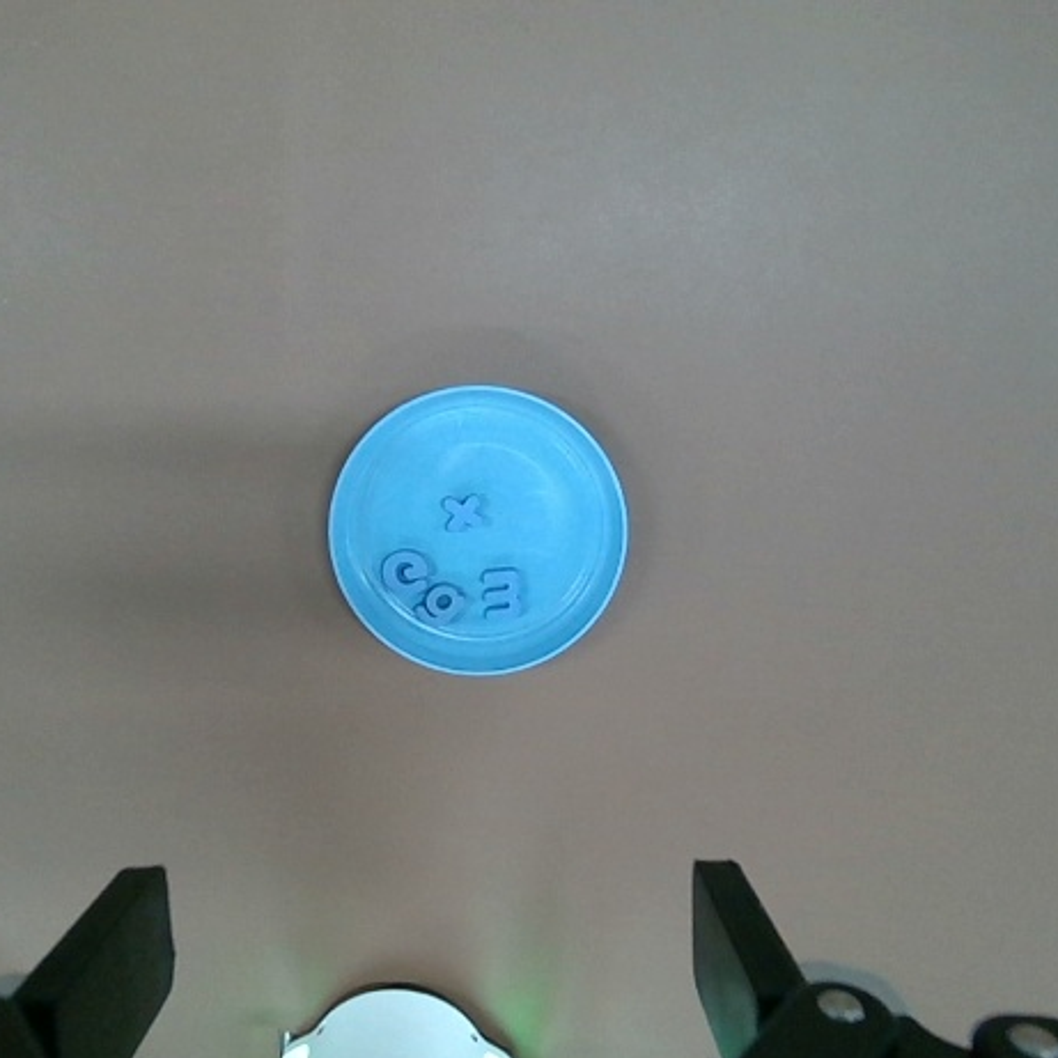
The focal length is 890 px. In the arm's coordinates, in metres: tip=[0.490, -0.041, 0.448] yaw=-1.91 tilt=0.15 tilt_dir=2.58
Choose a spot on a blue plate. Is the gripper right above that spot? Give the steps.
Blue plate: pixel (476, 503)
Where the gripper would land: (487, 472)
Error right in the image ≈ -0.008 m
Error up in the image ≈ -0.021 m
Image right, in the arm's axes = (cos(yaw), sin(yaw)) = (cos(-1.91), sin(-1.91)) = (-0.333, -0.943)
Image up, in the arm's axes = (-sin(yaw), cos(yaw)) = (0.943, -0.333)
Move = error right × image right + error up × image up = -0.008 × (-0.333, -0.943) + (-0.021) × (0.943, -0.333) = (-0.017, 0.015) m
Target = tip + move = (0.490, -0.041) + (-0.017, 0.015) = (0.473, -0.026) m
Distance to move = √((-0.017)² + 0.015²) = 0.023 m
Lined up (within 0.02 m)? 0.023 ≥ 0.02, so no
